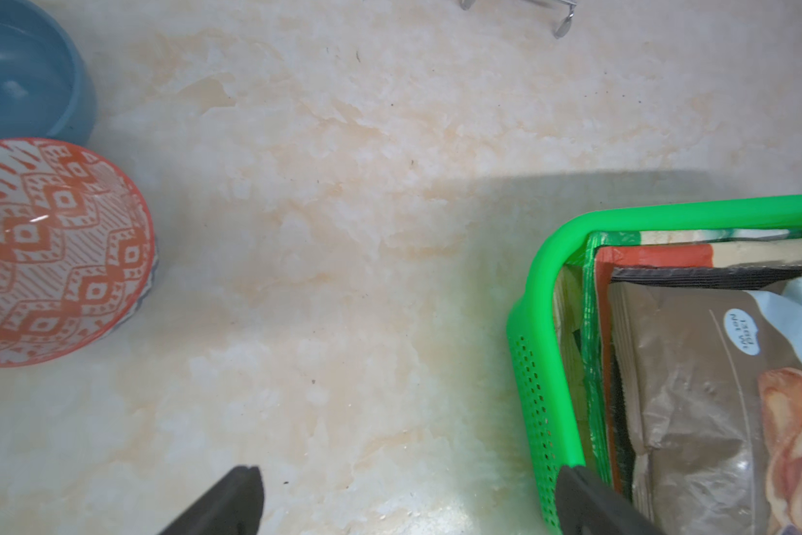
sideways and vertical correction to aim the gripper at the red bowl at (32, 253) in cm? 21.9 cm left, then 1.8 cm up.
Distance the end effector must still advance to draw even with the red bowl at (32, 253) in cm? 12.1 cm.
